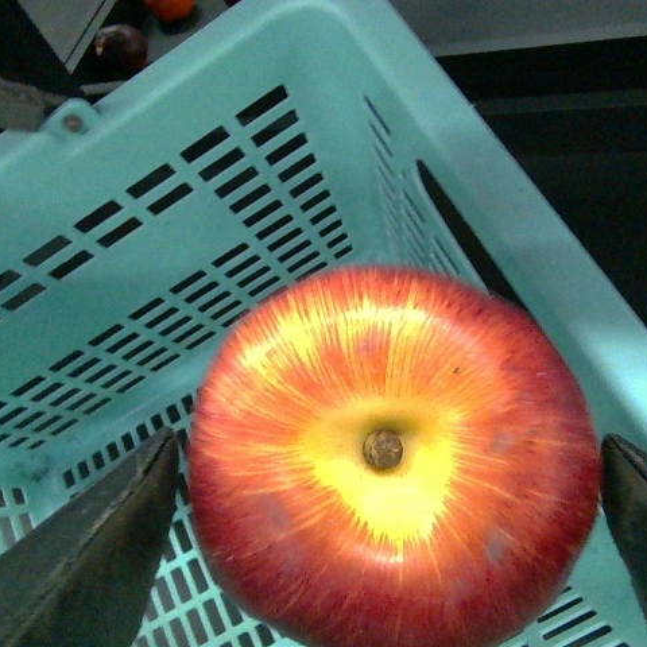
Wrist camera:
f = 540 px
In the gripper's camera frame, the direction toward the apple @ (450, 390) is up.
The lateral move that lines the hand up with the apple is 0.3 inches to the right.
